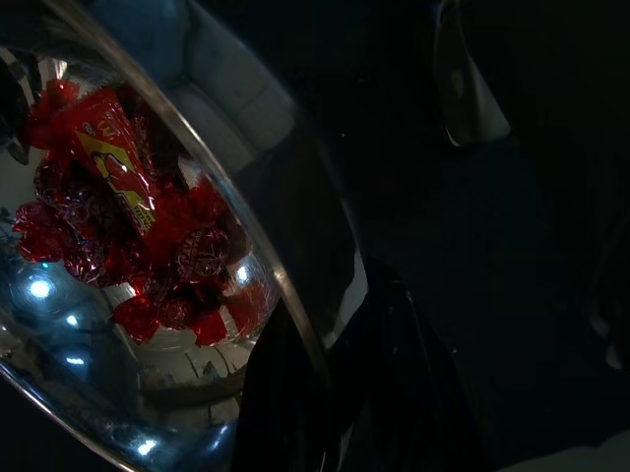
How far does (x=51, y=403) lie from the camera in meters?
0.18

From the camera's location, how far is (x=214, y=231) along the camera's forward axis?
14.7 cm

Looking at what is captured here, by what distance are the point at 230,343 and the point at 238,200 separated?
0.13 m

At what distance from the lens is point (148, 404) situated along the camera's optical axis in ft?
0.61

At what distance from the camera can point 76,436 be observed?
17.8 centimetres

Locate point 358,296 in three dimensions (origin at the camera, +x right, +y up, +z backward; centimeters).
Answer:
(0.9, -1.2, -7.7)

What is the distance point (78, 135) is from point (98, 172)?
0.046 ft

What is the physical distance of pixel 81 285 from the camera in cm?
18.8

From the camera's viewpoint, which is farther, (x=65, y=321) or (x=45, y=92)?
(x=65, y=321)

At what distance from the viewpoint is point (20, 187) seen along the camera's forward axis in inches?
6.63

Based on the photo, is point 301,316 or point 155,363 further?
point 155,363

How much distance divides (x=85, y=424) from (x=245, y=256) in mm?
117

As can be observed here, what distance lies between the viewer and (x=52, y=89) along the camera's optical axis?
140 mm

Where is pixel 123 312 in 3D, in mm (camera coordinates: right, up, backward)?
(-84, -33, -172)

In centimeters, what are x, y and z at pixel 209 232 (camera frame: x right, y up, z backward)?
(-3.9, 0.2, -14.6)

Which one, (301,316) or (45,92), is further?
(45,92)

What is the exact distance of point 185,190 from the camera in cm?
14.0

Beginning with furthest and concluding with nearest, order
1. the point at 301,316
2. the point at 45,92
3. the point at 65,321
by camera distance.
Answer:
the point at 65,321 → the point at 45,92 → the point at 301,316

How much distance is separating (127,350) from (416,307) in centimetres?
16.8

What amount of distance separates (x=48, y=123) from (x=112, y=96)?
0.04 meters

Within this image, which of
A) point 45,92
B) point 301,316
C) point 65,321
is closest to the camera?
point 301,316

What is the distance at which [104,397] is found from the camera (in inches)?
7.50

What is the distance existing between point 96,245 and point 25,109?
0.187 feet
